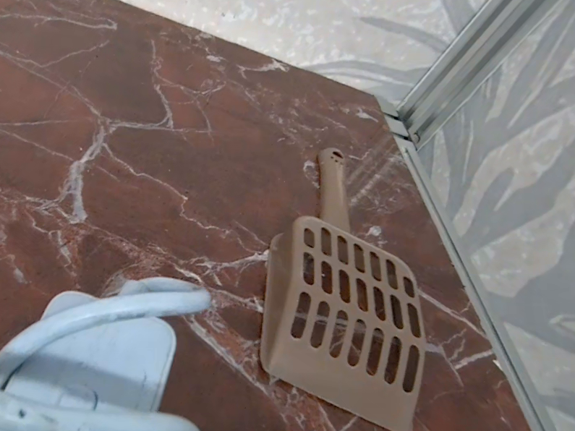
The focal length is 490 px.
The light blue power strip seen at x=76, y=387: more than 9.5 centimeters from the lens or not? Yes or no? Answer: Yes.
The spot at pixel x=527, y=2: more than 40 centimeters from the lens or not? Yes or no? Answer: Yes.
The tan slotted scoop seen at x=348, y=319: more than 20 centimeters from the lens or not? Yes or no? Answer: Yes.
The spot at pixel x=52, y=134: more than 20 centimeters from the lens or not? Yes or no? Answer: Yes.
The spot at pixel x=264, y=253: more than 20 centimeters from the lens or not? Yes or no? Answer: Yes.
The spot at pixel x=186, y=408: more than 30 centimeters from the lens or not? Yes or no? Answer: No.
